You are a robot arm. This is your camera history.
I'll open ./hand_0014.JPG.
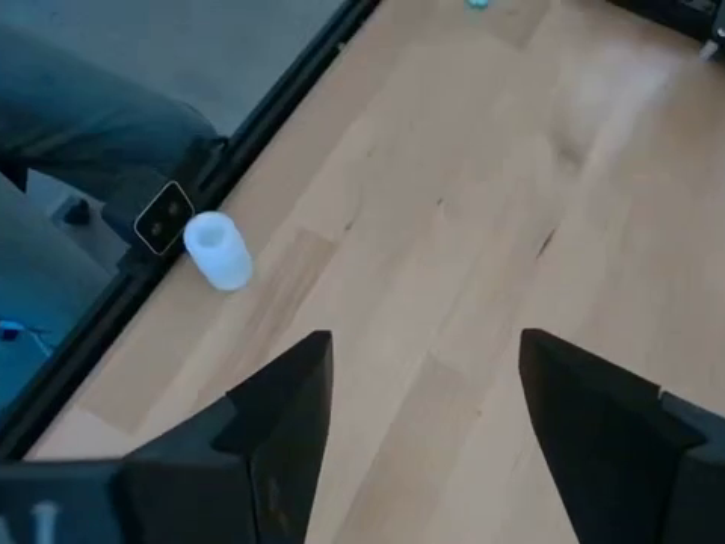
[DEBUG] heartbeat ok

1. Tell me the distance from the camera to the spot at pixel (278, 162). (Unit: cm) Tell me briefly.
40.1 centimeters or so.
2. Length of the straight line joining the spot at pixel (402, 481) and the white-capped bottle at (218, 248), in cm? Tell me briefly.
About 18.5 centimeters.
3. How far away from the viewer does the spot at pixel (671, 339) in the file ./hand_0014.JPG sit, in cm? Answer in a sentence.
The camera is 34.6 centimeters from the spot at pixel (671, 339) in the file ./hand_0014.JPG.
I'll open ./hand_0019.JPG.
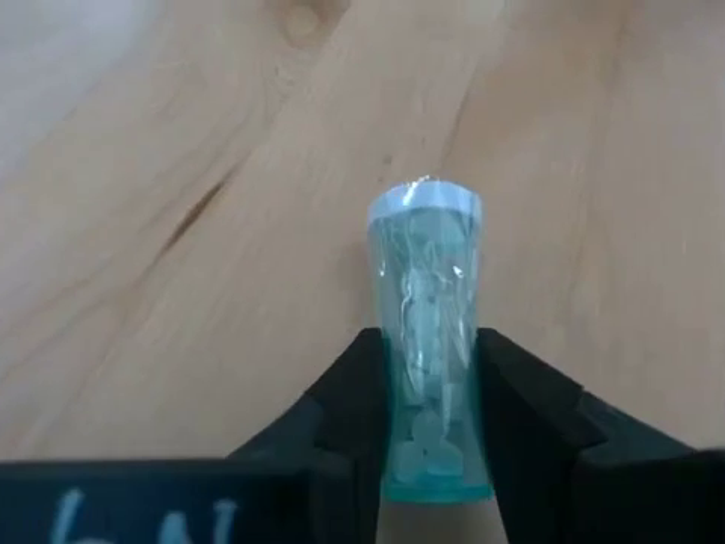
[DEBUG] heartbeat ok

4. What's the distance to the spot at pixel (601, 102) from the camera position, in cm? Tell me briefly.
Around 16.6 centimeters.
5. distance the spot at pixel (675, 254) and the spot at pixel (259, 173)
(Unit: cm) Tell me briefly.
Just about 12.4 centimeters.
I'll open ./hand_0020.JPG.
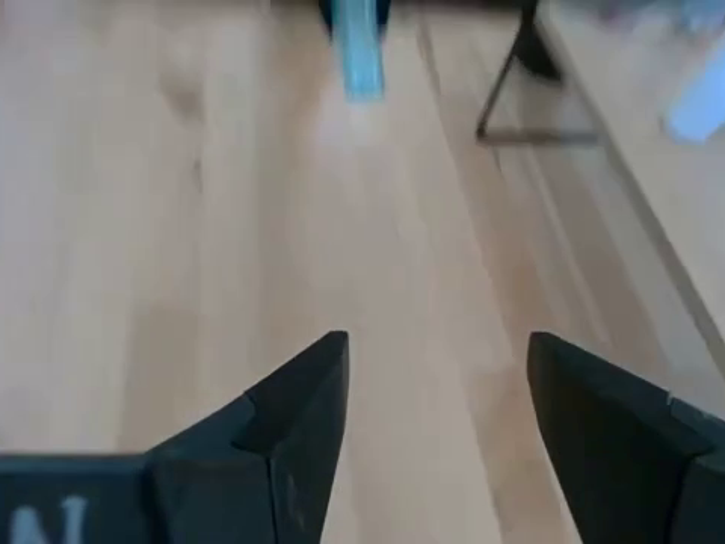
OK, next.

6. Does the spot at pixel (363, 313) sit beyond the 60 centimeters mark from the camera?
no
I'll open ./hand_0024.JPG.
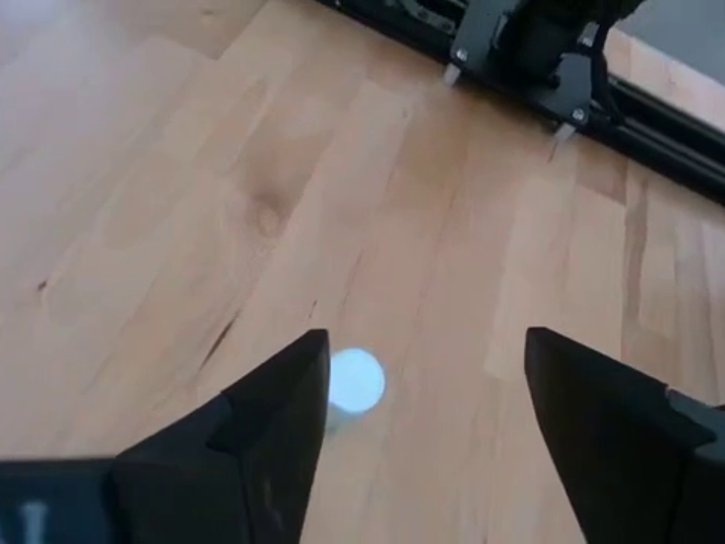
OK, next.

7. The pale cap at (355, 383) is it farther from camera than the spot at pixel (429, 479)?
no
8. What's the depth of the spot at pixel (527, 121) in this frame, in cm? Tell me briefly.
40.9 centimeters.
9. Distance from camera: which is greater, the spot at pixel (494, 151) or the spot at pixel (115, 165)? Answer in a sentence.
It's the spot at pixel (494, 151).
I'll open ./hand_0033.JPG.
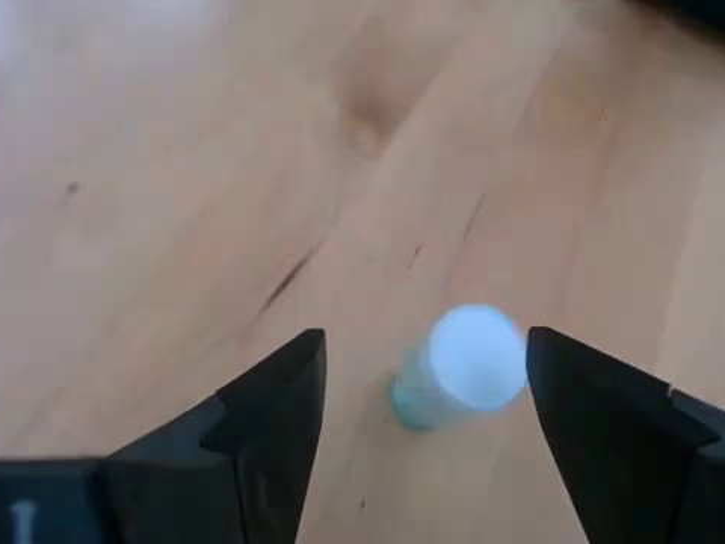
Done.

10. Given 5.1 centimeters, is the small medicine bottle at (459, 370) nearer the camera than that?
no
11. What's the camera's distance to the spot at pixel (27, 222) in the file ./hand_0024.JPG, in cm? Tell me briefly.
26.6 centimeters, roughly.
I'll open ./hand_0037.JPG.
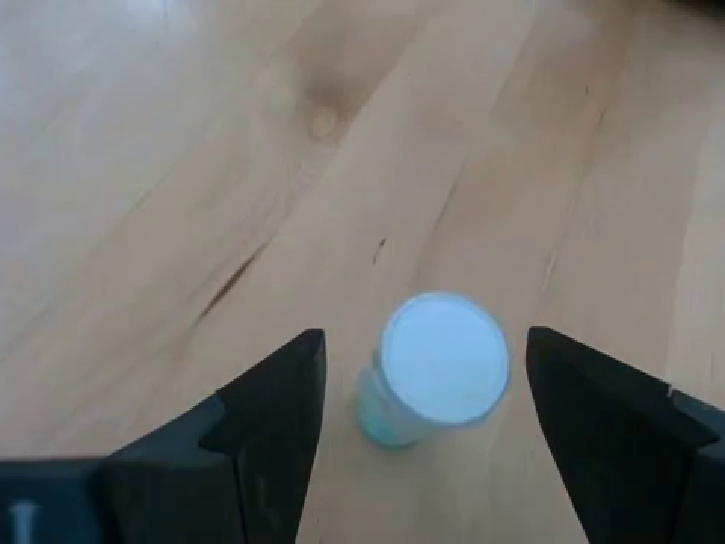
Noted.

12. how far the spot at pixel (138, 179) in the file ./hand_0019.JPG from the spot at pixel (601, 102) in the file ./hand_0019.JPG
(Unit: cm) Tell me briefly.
Around 15.0 centimeters, point to point.
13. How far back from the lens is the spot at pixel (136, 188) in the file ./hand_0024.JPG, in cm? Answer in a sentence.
That's 29.0 centimeters.
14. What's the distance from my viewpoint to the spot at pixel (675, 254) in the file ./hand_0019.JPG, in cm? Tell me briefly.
Estimated at 14.1 centimeters.
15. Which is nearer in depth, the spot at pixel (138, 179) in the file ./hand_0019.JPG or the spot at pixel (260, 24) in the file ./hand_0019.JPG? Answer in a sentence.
The spot at pixel (138, 179) in the file ./hand_0019.JPG is in front.
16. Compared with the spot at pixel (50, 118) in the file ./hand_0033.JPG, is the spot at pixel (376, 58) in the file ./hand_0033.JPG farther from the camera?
yes
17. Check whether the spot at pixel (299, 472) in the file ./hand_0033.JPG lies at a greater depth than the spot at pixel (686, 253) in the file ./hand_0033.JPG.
no
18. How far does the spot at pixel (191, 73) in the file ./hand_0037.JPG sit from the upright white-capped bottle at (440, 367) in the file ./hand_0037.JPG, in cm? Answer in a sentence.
They're about 17.4 centimeters apart.
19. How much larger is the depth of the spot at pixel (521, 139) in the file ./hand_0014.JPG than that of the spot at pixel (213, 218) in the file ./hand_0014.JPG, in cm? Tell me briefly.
by 10.3 centimeters
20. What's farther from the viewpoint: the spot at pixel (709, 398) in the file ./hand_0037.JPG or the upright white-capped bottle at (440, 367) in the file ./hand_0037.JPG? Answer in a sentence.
The farther one is the spot at pixel (709, 398) in the file ./hand_0037.JPG.
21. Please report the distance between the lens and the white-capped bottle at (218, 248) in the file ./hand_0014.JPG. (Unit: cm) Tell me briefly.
About 30.3 centimeters from the camera.
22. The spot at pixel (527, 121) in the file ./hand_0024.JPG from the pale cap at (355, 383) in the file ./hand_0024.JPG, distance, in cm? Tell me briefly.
Around 30.4 centimeters.
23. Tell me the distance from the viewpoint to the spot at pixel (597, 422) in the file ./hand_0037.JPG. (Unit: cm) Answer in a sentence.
That's 8.1 centimeters.
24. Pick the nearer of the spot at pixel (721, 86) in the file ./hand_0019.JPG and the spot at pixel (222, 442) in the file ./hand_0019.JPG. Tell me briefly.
the spot at pixel (222, 442) in the file ./hand_0019.JPG
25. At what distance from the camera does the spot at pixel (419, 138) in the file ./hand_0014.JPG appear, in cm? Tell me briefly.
Approximately 41.0 centimeters.
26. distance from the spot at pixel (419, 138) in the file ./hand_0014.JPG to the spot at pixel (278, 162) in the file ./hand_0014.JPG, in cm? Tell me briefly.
Best guess: 11.8 centimeters.
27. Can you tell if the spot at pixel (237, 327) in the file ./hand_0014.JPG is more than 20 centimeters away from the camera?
yes
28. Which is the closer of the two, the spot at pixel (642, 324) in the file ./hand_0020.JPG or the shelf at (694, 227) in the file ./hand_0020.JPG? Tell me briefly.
Looks like the shelf at (694, 227) in the file ./hand_0020.JPG.
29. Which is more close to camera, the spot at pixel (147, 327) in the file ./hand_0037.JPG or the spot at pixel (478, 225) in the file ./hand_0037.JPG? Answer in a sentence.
The spot at pixel (147, 327) in the file ./hand_0037.JPG is in front.
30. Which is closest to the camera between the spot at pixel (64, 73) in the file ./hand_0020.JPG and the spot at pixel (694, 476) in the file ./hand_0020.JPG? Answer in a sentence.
The spot at pixel (694, 476) in the file ./hand_0020.JPG is closest.
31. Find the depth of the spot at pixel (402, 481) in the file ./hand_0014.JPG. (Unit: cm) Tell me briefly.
31.0 centimeters.
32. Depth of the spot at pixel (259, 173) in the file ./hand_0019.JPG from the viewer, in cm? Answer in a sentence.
I'd estimate 13.4 centimeters.
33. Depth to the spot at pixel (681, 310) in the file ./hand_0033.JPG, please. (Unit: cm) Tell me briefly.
20.6 centimeters from the camera.
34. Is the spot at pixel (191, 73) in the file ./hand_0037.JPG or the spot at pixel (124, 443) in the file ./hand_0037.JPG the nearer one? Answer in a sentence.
It looks like the spot at pixel (124, 443) in the file ./hand_0037.JPG is nearer.
